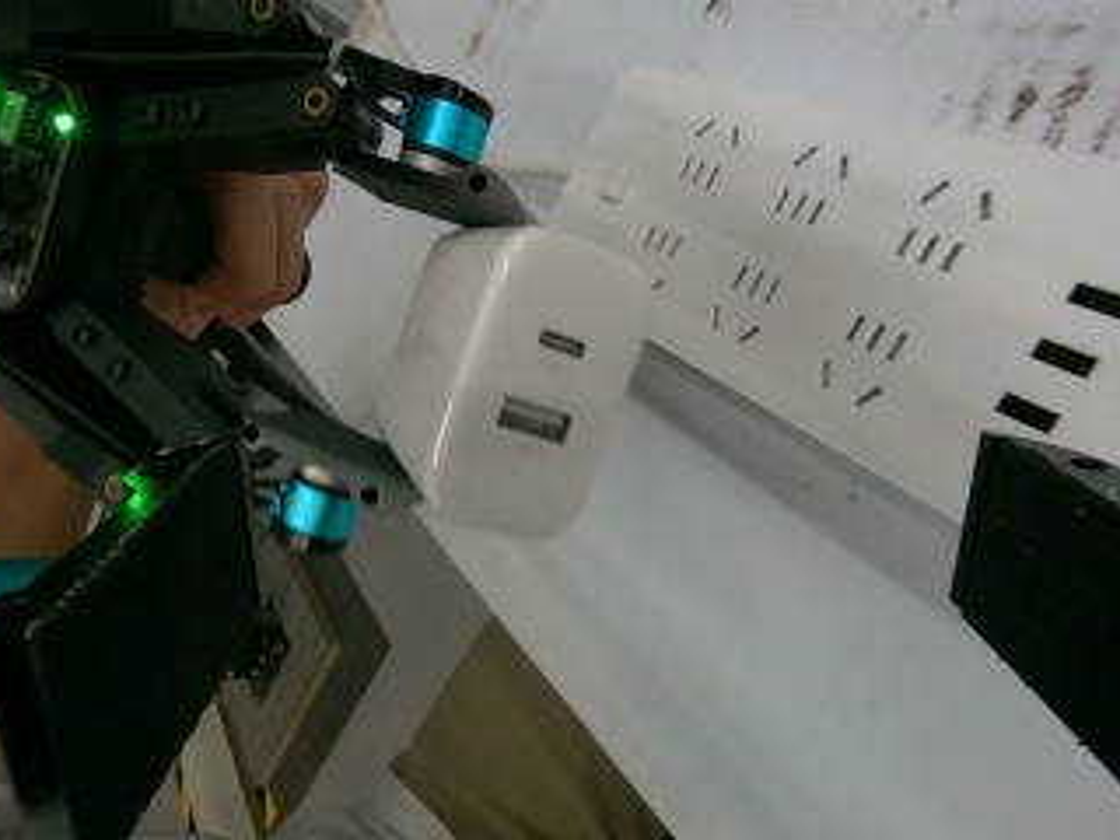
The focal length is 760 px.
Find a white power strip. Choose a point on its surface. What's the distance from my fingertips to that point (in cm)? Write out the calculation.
Where the fingertips would meet: at (584, 463), depth ≈ 11.2 cm
White power strip: at (929, 285), depth ≈ 19.1 cm
Ahead = object depth - fingertip depth = 19.1 - 11.2 = 7.9 cm
Right of the fingertips ≈ 9.3 cm
Down from the fingertips ≈ -4.0 cm
Total distance = sqrt(ahead^2 + right^2 + down^2) = sqrt(7.9^2 + 9.3^2 + (-4.0)^2) = 12.8 cm
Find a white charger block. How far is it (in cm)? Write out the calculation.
Pixel: (526, 320)
Opposite edges: (455, 520), (561, 231)
Size in pixels = sqrt((561 - 455)^2 + (520 - 231)^2) = 308 px
Real size ≈ 4.7 cm
Distance = focal length * real size / size in pixels = 760 * 4.7 / 308 = 11.6 cm
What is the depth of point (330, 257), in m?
0.494
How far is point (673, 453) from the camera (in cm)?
26.9
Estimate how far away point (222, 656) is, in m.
0.088
